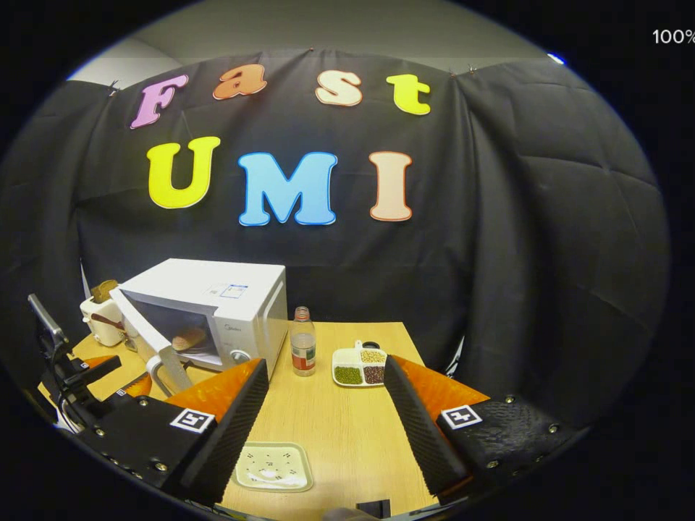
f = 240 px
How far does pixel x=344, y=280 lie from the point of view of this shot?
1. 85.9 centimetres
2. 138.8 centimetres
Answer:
1
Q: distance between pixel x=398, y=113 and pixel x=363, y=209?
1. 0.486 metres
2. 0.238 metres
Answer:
1
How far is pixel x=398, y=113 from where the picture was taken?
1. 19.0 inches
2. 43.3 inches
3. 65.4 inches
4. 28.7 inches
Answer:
4
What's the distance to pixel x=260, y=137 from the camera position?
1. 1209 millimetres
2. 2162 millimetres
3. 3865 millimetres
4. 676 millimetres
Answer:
4
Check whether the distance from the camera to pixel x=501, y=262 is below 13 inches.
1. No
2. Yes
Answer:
1
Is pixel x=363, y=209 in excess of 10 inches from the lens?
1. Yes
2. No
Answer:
1
